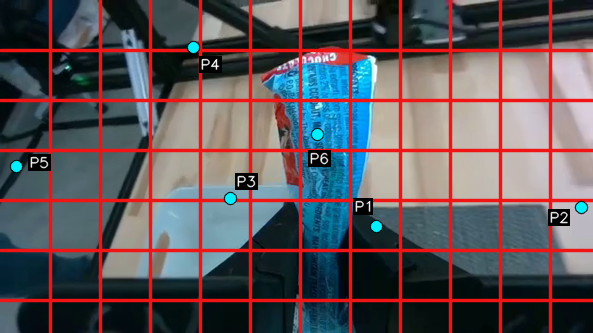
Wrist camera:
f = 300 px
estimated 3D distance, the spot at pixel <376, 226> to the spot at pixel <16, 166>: 96 inches
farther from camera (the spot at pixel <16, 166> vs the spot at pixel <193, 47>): the spot at pixel <16, 166>
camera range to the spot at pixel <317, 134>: 3 inches
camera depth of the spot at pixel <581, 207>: 11 inches
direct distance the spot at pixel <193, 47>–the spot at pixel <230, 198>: 13 inches
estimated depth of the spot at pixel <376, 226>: 3 inches
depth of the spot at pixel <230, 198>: 12 inches
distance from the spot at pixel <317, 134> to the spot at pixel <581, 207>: 13 inches
